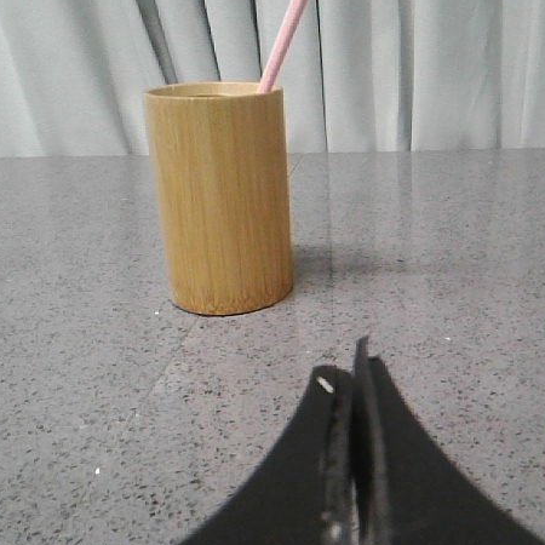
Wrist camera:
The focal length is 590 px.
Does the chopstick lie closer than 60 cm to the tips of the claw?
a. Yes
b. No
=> a
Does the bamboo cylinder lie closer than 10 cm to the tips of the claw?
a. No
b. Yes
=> a
